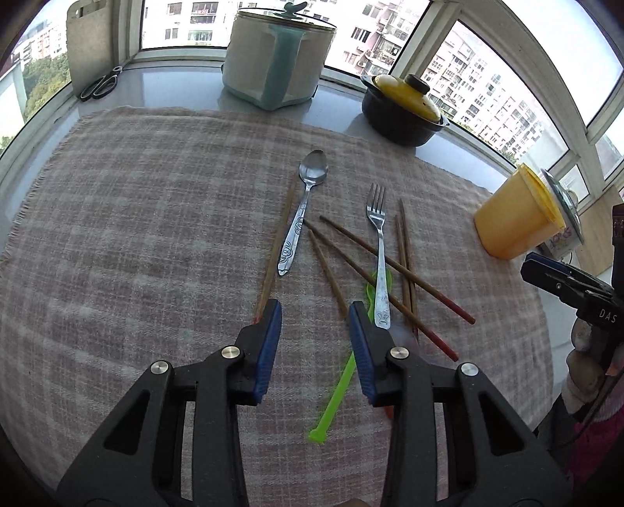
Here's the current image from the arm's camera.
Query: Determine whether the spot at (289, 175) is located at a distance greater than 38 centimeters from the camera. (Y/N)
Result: N
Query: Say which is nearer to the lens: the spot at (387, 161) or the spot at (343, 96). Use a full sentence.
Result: Between the spot at (387, 161) and the spot at (343, 96), the one closer to the camera is the spot at (387, 161).
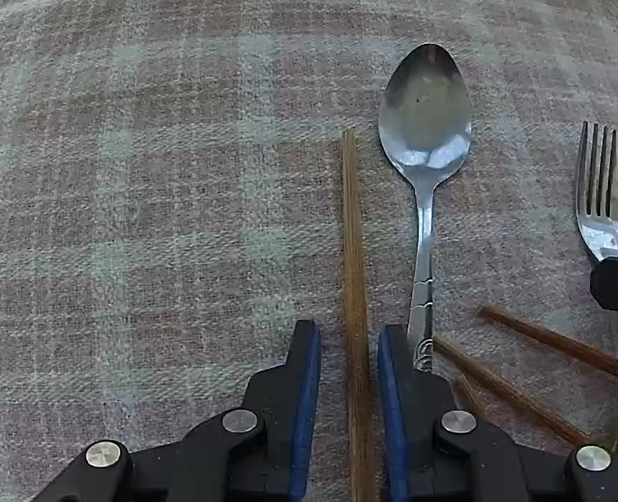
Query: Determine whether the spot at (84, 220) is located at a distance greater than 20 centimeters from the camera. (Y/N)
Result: N
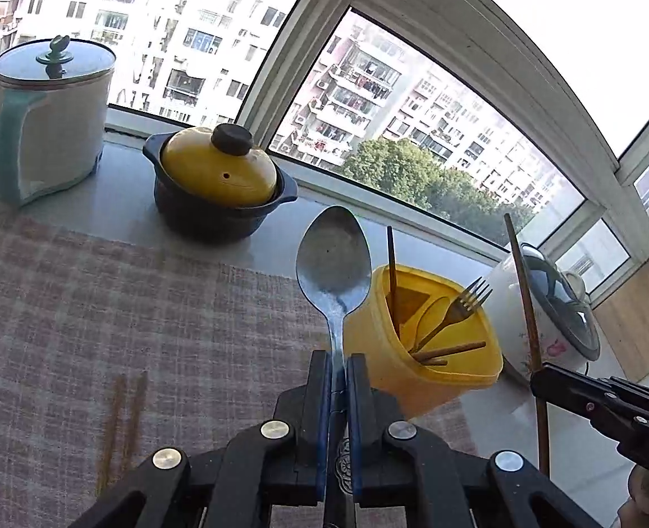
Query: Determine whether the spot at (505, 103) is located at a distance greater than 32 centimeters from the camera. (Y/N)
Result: Y
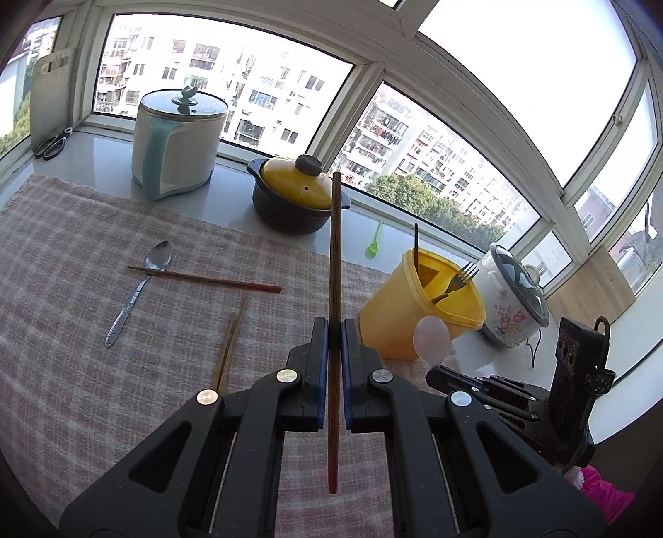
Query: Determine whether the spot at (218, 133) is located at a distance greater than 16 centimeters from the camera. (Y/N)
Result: Y
